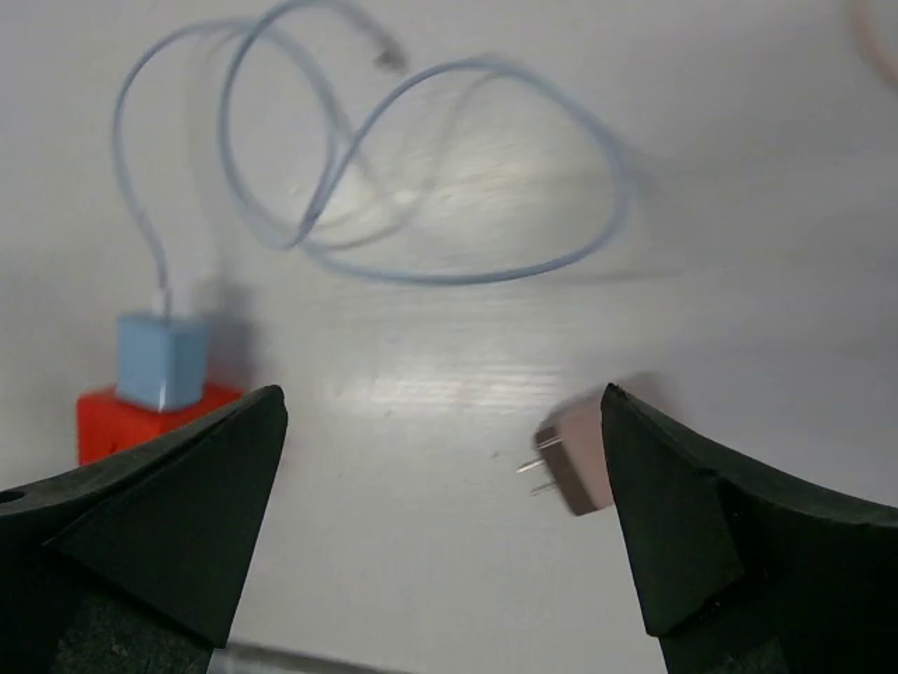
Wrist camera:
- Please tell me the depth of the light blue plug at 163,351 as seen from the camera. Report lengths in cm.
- approx. 27.1 centimetres
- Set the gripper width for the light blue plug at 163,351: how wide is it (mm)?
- approx. 44 millimetres
